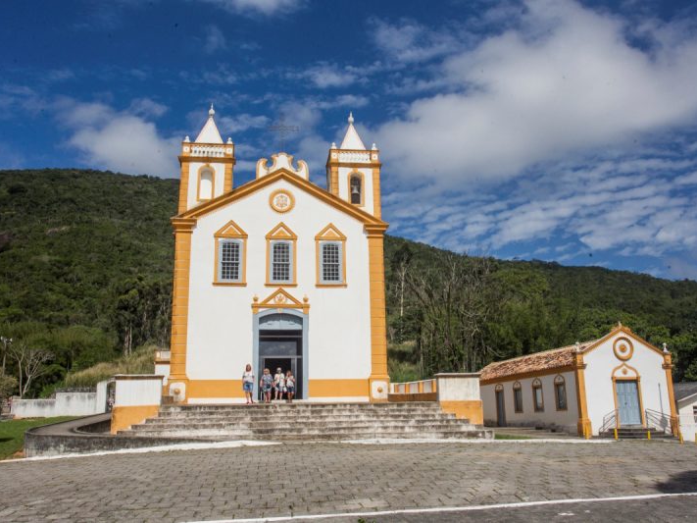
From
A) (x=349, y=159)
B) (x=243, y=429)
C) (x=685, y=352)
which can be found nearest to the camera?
(x=243, y=429)

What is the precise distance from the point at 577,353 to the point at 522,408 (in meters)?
5.54

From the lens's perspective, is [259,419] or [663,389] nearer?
[259,419]

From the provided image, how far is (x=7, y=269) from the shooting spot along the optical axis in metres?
67.5

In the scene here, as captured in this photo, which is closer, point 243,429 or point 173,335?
point 243,429

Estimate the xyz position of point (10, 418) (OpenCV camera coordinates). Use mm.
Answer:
(-18920, 8774, 35567)

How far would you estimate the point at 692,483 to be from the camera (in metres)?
8.37

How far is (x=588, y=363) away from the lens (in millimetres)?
24178

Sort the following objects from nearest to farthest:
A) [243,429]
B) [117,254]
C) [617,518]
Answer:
[617,518] → [243,429] → [117,254]

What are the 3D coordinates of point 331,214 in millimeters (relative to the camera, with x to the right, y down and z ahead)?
(-599, -1700, 22761)

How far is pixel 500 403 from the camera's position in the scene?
101ft

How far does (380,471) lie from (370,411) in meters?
8.24

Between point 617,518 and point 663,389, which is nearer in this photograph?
point 617,518

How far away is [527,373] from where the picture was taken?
27.9 meters

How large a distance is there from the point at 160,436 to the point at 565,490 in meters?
10.6

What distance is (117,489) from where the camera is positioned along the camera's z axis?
826 cm

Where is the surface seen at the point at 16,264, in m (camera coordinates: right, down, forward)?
(-35.73, 0.31, 68.35)

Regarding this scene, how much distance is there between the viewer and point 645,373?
24921 millimetres

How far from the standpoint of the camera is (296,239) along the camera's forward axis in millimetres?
22233

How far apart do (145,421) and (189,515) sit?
34.3 feet

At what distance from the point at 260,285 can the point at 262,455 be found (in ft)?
34.4

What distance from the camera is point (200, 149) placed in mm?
23694

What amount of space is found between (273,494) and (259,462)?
9.63 feet
